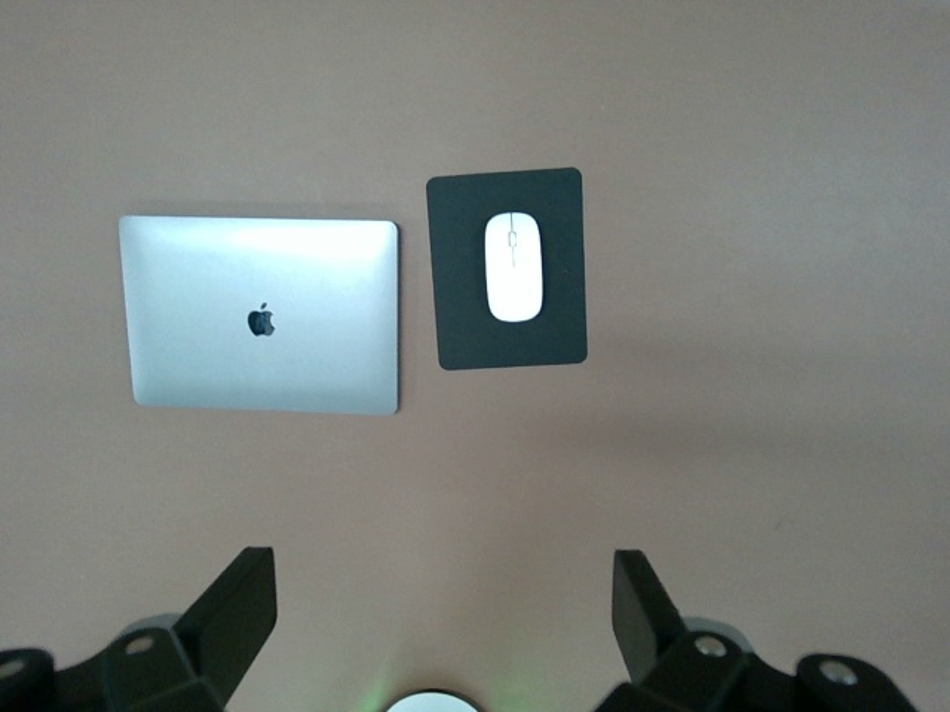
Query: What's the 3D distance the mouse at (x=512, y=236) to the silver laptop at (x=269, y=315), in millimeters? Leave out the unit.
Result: 280
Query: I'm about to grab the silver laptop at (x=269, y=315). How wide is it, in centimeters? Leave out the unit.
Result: 21.1
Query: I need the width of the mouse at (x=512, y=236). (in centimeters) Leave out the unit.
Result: 5.8
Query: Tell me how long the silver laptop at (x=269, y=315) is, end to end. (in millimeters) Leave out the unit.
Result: 305
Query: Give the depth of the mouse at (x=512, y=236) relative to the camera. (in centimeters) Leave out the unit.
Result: 59.7
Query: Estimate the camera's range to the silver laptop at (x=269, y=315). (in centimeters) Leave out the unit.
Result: 63.3
